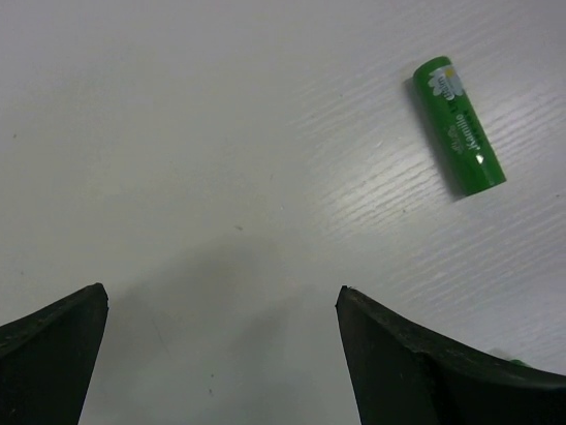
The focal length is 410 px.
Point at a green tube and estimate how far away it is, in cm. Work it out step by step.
Position in the image: (468, 150)
Endpoints: (426, 62), (486, 188)
Size in the image = √((486 − 426)² + (188 − 62)²) = 140 px
Actual size ≈ 6.7 cm
Distance = focal length × actual size / size in the image = 410 × 6.7 / 140 = 19.6 cm
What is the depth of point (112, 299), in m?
0.233
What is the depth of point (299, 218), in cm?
21.6
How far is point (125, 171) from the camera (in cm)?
23.0
